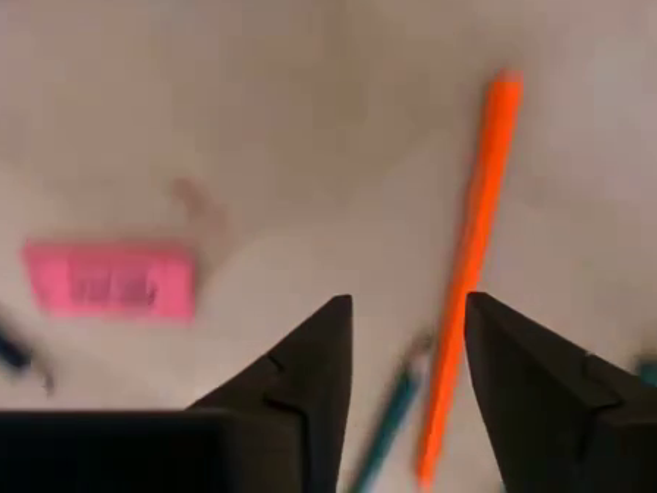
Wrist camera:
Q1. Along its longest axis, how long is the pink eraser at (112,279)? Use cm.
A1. 5.1 centimetres

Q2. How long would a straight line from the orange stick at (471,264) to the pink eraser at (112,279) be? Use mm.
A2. 114 millimetres

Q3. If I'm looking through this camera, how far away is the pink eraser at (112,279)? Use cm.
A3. 14.8 centimetres

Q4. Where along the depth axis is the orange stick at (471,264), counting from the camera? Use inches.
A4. 6.1 inches

